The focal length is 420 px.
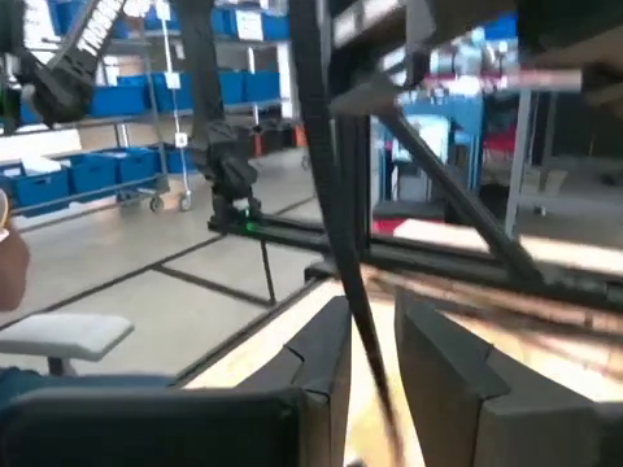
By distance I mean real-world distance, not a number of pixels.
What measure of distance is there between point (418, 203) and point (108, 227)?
2311 millimetres

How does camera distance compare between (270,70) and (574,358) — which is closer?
(574,358)

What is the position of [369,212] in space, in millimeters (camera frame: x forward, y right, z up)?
(551, 76, 28)

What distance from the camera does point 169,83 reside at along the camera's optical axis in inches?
128.42

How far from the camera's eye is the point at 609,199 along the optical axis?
6.994 feet

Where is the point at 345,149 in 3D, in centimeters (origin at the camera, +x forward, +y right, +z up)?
(51.8, 4.3, 10.3)

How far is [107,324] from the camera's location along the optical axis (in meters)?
0.714

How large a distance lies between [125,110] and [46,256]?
45.67 inches

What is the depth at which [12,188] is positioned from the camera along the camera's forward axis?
2684 mm

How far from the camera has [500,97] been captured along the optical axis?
240.5 cm

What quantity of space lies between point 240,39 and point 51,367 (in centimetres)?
341.7

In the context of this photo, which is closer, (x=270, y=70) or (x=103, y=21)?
(x=103, y=21)

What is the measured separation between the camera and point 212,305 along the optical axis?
202.7cm

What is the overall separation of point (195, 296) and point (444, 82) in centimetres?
186.8

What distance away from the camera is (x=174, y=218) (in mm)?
3342

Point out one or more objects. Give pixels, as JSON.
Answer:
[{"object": "ziptie", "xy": [331, 169]}]

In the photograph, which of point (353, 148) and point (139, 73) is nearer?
point (353, 148)

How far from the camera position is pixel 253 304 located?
6.591 feet
